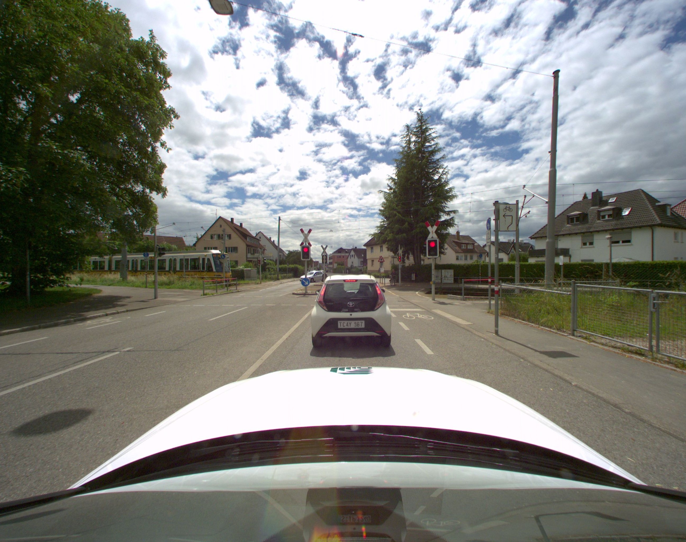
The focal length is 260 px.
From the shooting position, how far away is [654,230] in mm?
26109

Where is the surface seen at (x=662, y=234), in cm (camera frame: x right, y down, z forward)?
(3243, -352, 2647)

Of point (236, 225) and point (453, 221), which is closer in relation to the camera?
point (453, 221)

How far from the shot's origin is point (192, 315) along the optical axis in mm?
9276

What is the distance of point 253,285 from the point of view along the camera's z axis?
28524 mm

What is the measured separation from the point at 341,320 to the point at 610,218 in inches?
1578

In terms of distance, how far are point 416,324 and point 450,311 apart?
288 centimetres

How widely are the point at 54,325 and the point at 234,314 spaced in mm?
5104

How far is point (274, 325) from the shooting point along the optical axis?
24.1 feet

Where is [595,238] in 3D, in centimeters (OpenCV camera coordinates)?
(2945, -361, 3050)

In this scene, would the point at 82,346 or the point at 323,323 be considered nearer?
the point at 323,323

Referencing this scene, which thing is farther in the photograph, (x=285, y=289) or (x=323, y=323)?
(x=285, y=289)

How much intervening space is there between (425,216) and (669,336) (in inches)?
835

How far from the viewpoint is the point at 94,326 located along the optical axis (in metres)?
7.62

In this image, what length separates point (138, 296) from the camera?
15171 mm

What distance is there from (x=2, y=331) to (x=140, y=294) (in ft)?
33.2

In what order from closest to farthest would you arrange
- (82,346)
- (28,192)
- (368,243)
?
(82,346) → (28,192) → (368,243)

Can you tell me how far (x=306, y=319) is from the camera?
8152mm

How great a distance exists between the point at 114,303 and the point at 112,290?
1001cm

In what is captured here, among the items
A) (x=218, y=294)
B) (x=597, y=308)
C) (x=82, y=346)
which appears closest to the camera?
(x=82, y=346)

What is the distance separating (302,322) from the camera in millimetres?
7723

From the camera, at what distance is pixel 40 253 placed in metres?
13.1

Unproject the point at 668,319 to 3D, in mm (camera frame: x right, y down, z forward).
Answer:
(8301, 1272, 6650)
